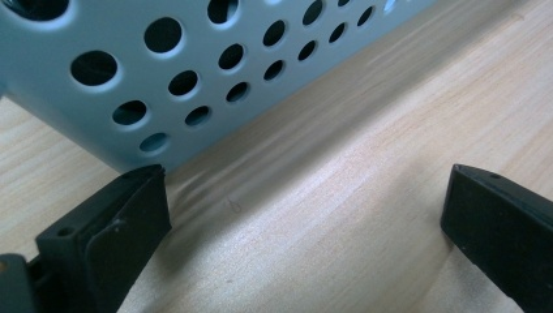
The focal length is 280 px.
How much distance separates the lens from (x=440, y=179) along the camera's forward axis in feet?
0.34

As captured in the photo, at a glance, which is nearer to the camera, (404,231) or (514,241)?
(514,241)

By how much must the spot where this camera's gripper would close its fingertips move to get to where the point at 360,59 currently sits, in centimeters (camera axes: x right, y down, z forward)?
(2.9, -5.2, 1.7)

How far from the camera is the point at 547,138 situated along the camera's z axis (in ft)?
0.37

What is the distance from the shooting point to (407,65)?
130mm

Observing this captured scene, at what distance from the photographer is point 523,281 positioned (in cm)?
6.2

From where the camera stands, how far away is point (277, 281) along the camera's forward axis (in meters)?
0.09

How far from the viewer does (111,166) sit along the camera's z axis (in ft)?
0.26

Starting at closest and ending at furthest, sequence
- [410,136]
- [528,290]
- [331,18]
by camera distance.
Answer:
[528,290] → [331,18] → [410,136]

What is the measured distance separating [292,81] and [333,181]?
0.04m

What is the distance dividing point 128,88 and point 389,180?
88 mm

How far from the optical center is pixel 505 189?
67 millimetres

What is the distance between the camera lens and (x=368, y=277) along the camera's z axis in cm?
8.9

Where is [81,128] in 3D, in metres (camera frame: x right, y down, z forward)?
(-0.042, -0.006, 0.061)

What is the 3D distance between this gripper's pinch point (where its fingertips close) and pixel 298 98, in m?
0.03

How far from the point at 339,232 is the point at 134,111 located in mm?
72

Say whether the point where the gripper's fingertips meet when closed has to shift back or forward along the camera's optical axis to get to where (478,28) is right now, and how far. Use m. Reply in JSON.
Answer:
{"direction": "forward", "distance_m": 0.027}

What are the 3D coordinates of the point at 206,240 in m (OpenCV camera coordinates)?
(-0.023, 0.028, 0.094)

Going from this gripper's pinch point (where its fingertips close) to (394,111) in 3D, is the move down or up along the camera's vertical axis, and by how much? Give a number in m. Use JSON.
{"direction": "up", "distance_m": 0.026}

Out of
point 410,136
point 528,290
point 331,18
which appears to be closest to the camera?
point 528,290

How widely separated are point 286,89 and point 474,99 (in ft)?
0.27

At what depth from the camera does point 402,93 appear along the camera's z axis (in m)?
0.12

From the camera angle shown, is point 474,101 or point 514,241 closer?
point 514,241

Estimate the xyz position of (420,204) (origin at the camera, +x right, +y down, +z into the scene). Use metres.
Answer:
(0.051, 0.017, 0.100)

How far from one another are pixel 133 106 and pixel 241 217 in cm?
4.9

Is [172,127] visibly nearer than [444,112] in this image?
Yes

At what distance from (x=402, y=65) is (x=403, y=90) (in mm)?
15
